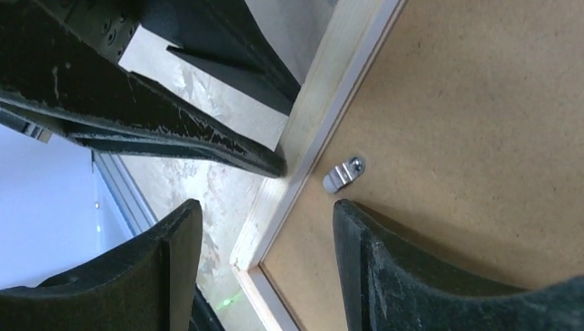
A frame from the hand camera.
Depth-wise, the point at x=178, y=179 exceeds the point at x=17, y=53 by 9.3 inches.
Between the point at x=275, y=2 and the small metal clip at pixel x=343, y=174, the lens is nearest to the small metal clip at pixel x=343, y=174.
The camera sees the point at x=275, y=119 at a depth of 7.7 inches.
In this photo, of the point at x=355, y=117 and the point at x=513, y=239, the more distant one is the point at x=355, y=117.
From the lens, the point at x=219, y=43 is about 5.4 inches away.
The small metal clip at pixel x=343, y=174 and the point at x=275, y=119 are 2.3 inches apart.
The distance of the point at x=355, y=117 from the point at x=178, y=179 is about 8.0 inches.
